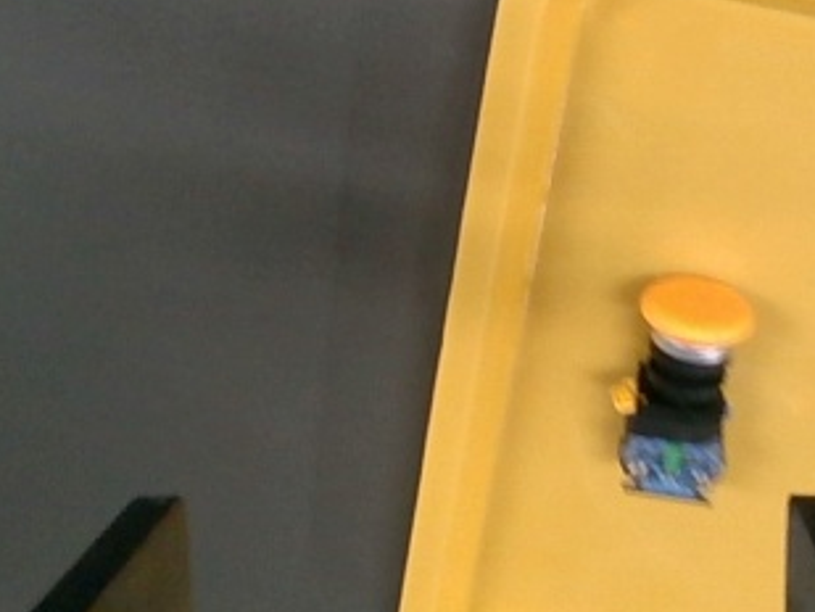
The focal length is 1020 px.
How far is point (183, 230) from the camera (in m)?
0.40
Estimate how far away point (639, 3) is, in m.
0.34
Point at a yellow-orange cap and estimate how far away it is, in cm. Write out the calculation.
Position in the image: (689, 307)
Endpoints: (642, 311), (753, 311)
Span in the image = 753 - 642 = 111 px
True span ≈ 3.9 cm
Depth = focal length * true span / span in the image = 1020 * 3.9 / 111 = 35.8 cm
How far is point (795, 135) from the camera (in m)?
0.35
